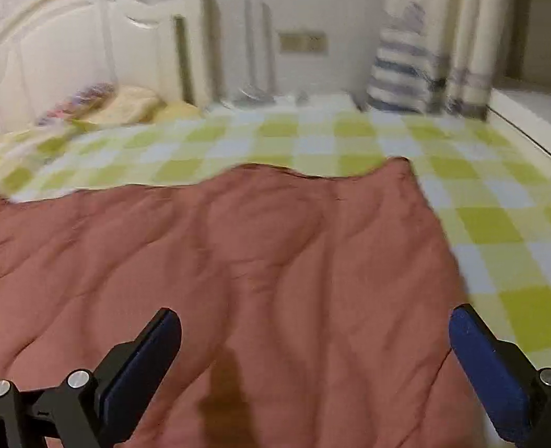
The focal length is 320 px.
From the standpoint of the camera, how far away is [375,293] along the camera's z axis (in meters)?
0.14

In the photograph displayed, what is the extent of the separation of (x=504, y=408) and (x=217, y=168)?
38.1cm

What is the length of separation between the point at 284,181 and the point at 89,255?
15.0 centimetres

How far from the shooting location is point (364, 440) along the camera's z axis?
0.09 meters

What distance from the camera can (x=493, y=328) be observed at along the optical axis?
0.587 ft

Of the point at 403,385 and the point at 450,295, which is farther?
the point at 450,295

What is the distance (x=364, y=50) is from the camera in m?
1.06

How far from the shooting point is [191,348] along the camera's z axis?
0.443ft

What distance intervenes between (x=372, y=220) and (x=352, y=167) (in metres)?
0.20

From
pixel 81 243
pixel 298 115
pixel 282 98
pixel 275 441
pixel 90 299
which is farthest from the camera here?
pixel 282 98

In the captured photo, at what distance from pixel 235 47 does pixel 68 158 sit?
86.4 cm

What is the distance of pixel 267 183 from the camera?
238 millimetres

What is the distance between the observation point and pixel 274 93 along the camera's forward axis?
1.22 metres

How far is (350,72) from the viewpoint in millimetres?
1128

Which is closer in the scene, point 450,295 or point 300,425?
point 300,425

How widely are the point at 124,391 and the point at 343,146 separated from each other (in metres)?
0.40

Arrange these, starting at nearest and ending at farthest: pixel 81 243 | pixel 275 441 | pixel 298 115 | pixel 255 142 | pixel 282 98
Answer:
pixel 275 441 → pixel 81 243 → pixel 255 142 → pixel 298 115 → pixel 282 98

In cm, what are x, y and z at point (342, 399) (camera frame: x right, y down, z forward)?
(2.4, 6.8, 10.9)

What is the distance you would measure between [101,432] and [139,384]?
24mm

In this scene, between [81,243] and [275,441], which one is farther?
[81,243]

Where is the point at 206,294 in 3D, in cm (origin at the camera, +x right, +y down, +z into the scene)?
(-3.5, 3.5, 15.8)

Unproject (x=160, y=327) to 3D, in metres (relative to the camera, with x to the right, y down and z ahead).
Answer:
(-0.039, 0.034, 0.101)

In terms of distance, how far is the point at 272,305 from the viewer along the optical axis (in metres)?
0.15
